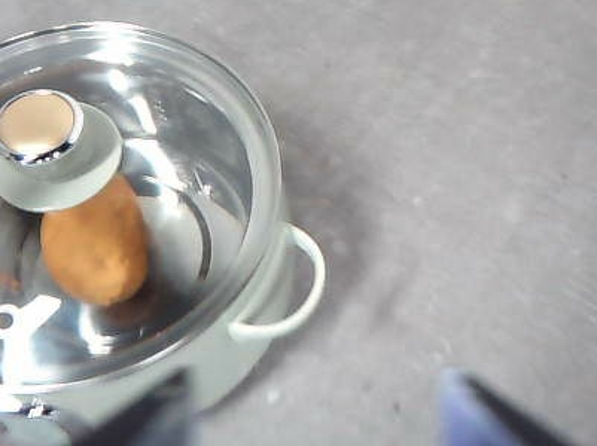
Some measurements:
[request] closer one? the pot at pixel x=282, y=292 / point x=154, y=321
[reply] pot at pixel x=282, y=292
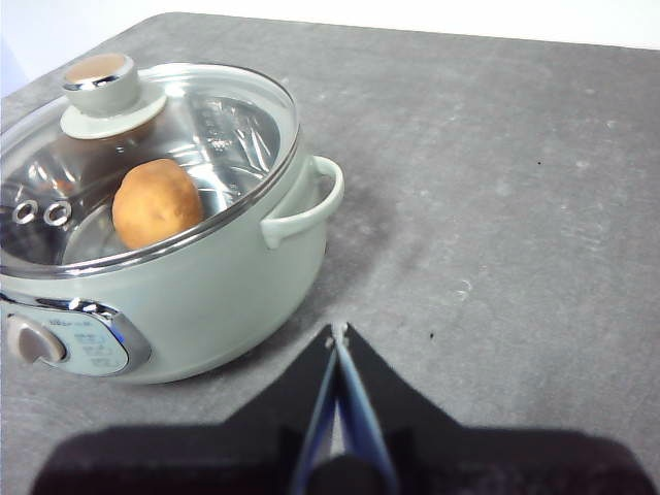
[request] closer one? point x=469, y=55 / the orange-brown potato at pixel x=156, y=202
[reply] orange-brown potato at pixel x=156, y=202
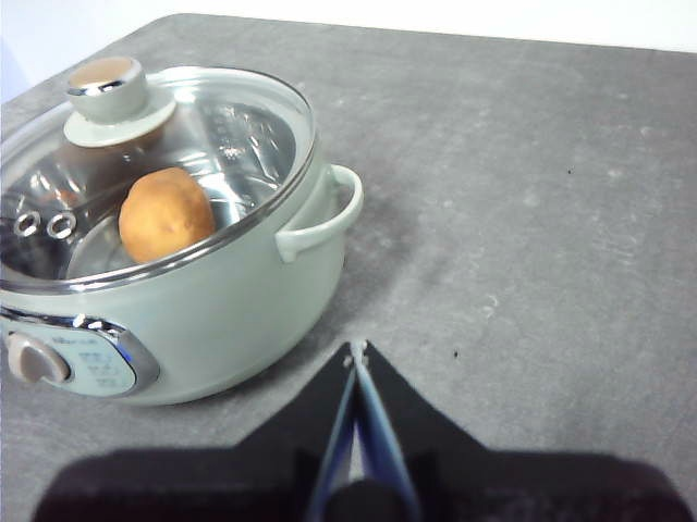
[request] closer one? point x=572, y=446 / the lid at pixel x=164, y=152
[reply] point x=572, y=446
